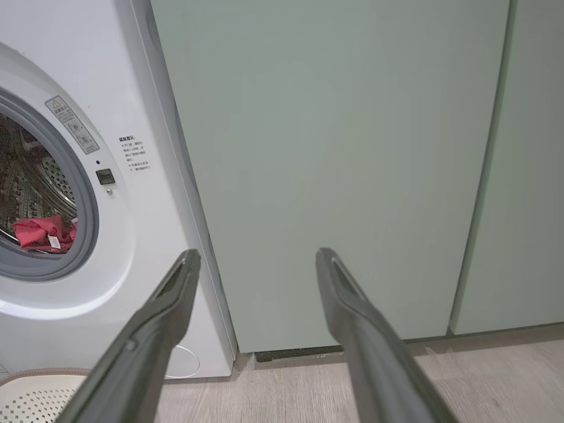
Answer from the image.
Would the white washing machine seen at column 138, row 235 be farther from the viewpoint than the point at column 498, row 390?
No
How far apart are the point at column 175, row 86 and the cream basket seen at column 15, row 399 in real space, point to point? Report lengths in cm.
About 68.6 centimeters
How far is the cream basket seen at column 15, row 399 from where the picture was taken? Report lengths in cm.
About 49.0 centimeters
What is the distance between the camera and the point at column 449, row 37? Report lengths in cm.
About 37.4 centimeters
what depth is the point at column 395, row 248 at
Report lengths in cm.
About 49.5 centimeters
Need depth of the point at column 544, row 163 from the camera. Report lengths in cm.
About 44.7 centimeters
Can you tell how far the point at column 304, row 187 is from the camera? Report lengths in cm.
About 44.1 centimeters
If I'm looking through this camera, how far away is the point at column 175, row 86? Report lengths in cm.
About 37.3 centimeters
